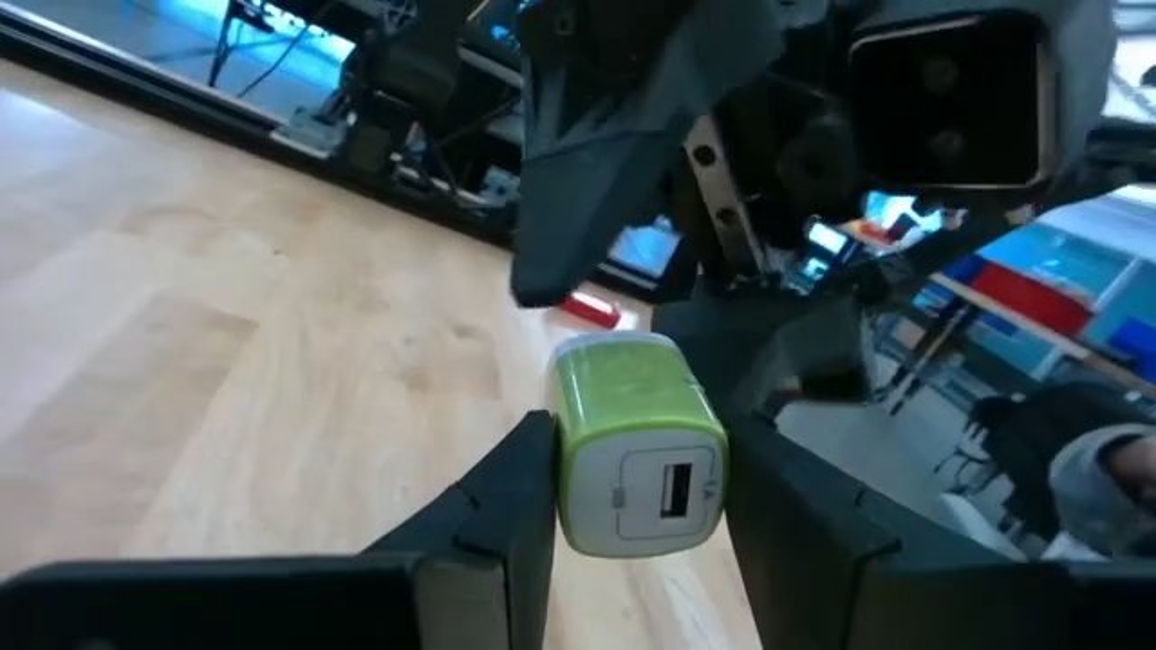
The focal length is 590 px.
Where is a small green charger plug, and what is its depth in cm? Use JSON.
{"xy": [636, 434], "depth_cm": 8.9}
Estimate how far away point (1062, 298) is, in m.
3.027
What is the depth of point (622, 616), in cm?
24.3
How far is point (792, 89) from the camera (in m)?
0.160
